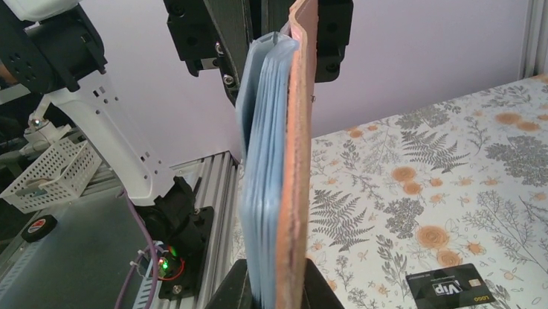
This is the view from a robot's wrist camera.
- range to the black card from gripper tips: 0.386 m.
